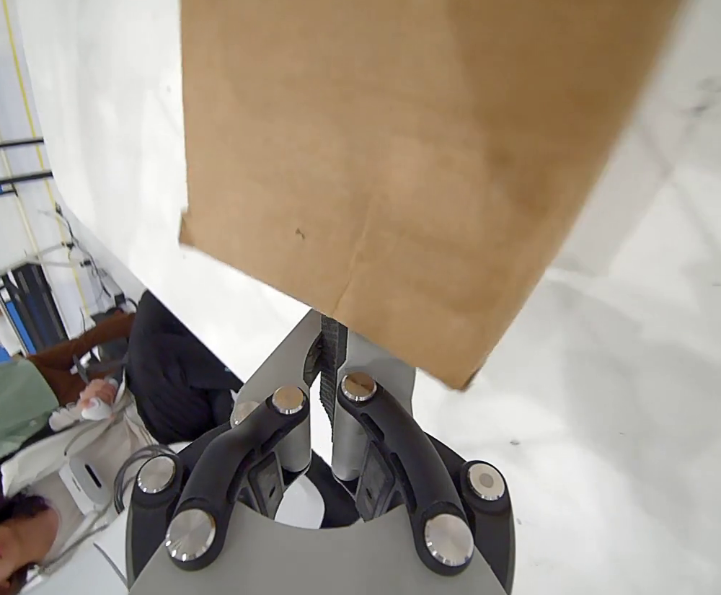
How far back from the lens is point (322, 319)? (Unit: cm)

11 cm

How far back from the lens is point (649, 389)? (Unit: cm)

12 cm

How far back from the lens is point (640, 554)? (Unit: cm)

14 cm

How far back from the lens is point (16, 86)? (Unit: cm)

219 cm

